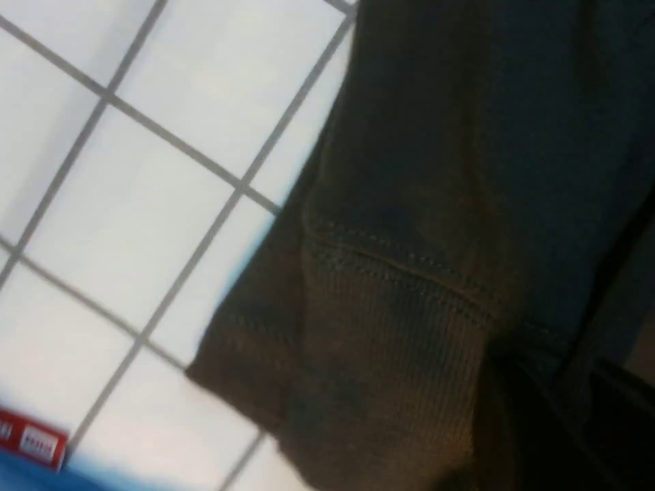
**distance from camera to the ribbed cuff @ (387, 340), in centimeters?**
The ribbed cuff @ (387, 340) has a depth from the camera of 12.5 centimetres.

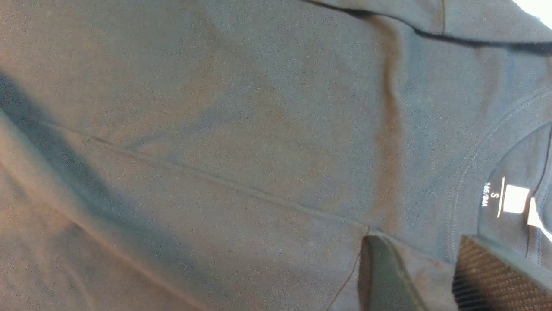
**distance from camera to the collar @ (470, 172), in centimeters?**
The collar @ (470, 172) has a depth from the camera of 30.1 centimetres.

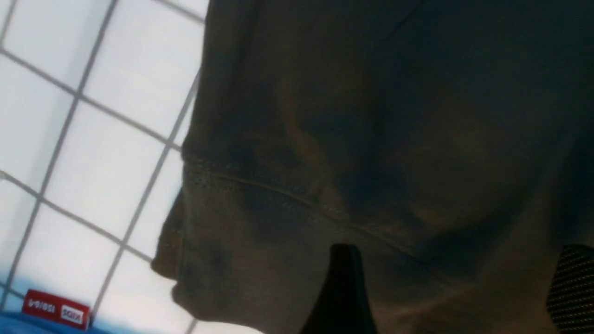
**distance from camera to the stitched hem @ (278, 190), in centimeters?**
The stitched hem @ (278, 190) has a depth from the camera of 14.1 centimetres.

